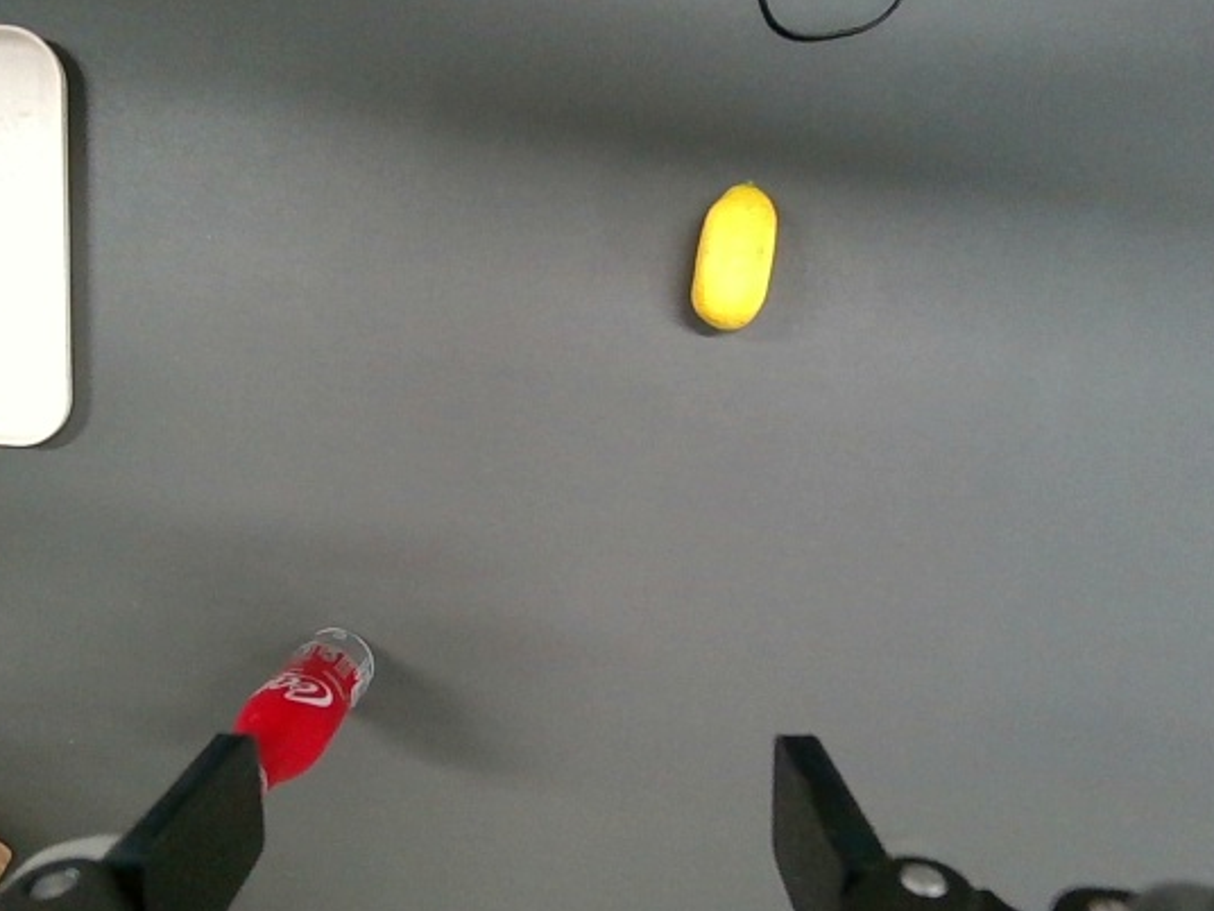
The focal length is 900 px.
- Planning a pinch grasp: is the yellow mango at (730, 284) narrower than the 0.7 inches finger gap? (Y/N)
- N.
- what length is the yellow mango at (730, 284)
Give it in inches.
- 3.3 inches.
